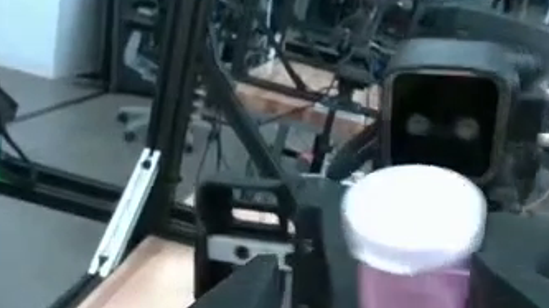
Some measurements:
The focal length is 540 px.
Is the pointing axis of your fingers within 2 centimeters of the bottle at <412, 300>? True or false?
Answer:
true
